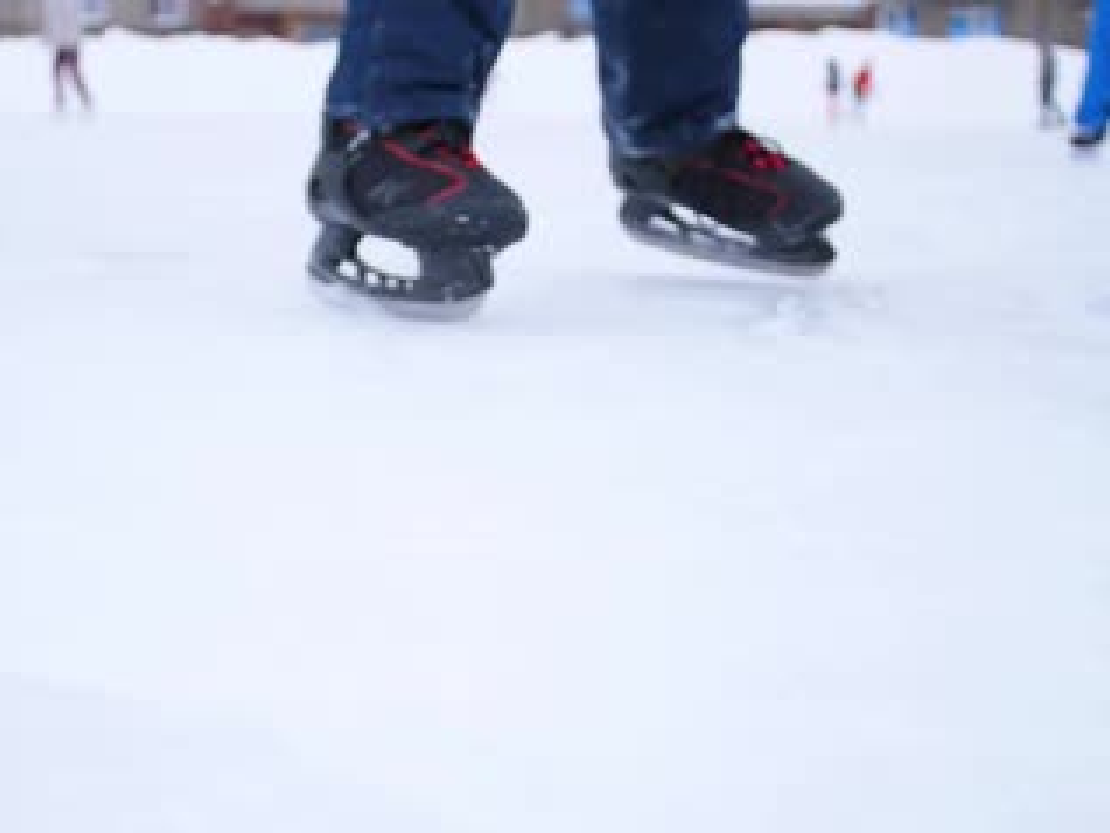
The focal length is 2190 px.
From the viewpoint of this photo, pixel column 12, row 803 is 1.4 meters away.
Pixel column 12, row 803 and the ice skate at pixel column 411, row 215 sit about 1.2 meters from each other.
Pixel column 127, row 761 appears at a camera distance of 1.4 meters.
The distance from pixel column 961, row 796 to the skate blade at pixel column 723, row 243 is 1.5 meters.
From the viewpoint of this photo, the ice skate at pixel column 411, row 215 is 2.4 meters away.
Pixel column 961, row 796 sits 1.4 meters from the camera.
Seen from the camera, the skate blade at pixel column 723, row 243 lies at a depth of 2.8 meters.
